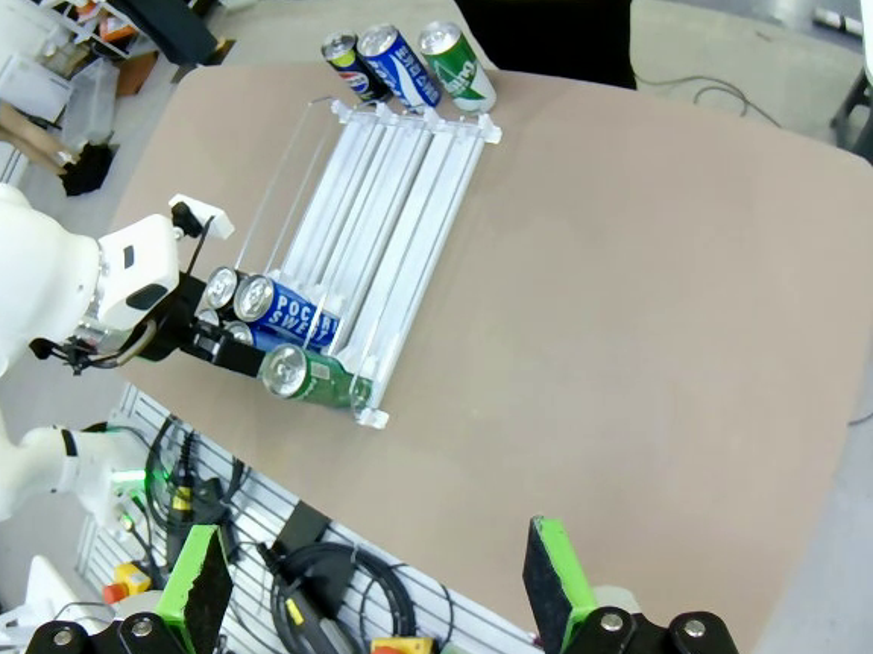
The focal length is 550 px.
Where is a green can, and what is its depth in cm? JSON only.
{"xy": [298, 375], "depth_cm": 51.2}
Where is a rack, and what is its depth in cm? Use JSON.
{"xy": [359, 246], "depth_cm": 67.4}
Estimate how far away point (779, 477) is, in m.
0.42
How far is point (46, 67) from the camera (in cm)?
293.1
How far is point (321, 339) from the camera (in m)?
0.63
